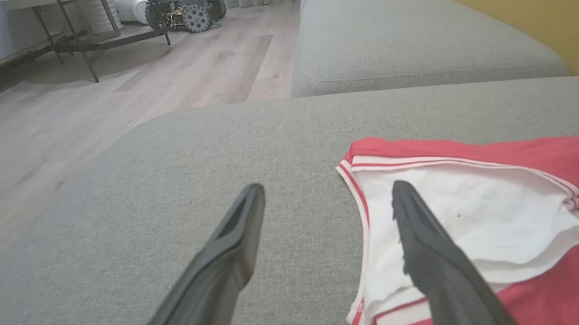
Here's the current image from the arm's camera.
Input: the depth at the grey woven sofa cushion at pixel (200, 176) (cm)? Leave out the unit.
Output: 33.0
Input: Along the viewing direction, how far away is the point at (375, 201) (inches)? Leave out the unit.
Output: 9.7
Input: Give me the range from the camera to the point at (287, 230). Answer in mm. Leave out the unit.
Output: 250
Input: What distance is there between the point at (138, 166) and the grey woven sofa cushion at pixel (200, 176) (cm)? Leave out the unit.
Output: 9.1
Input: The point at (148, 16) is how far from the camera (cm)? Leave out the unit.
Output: 278.4
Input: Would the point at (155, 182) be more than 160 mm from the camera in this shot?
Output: yes
